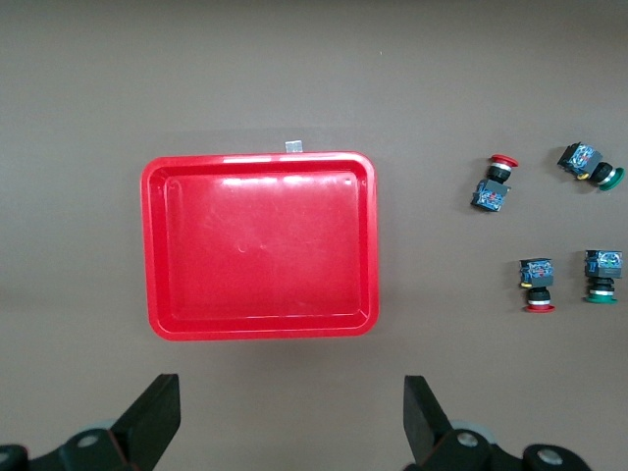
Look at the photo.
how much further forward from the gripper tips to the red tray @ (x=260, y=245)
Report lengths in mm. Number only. 407
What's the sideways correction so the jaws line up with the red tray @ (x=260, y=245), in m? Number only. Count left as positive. +0.075
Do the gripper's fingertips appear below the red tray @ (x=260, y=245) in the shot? yes
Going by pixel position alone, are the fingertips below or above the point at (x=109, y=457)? above
